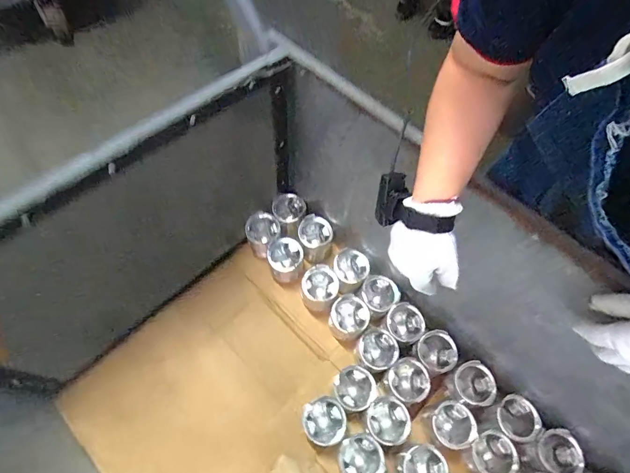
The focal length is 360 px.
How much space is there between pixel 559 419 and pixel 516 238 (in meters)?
0.465

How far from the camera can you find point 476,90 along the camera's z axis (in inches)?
15.70

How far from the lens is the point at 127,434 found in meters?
0.723

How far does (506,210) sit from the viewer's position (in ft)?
1.615

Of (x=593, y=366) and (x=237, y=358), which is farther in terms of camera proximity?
(x=237, y=358)

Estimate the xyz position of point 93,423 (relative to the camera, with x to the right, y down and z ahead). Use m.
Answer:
(-0.438, 0.368, 0.719)

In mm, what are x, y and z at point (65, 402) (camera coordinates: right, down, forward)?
(-496, 330, 723)

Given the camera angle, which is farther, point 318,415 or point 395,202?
point 318,415

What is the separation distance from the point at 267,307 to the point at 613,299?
658mm

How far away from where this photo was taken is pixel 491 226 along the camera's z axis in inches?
20.75

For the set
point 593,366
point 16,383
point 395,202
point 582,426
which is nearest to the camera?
point 395,202

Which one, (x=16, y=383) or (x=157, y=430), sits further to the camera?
(x=157, y=430)

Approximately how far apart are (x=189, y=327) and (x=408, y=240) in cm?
58.3

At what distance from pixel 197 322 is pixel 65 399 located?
28.4 cm

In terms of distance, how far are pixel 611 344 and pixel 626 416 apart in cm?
24.5

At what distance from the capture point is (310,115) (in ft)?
2.281

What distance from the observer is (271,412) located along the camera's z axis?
78.9 cm

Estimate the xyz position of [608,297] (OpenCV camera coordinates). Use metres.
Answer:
(0.355, 0.073, 0.440)

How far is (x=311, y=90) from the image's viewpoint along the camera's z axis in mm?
646

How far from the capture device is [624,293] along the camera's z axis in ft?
1.387

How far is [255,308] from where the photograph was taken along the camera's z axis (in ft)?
2.880

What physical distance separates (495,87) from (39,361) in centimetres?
86.7

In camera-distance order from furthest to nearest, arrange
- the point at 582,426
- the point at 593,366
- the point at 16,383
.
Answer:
1. the point at 582,426
2. the point at 16,383
3. the point at 593,366
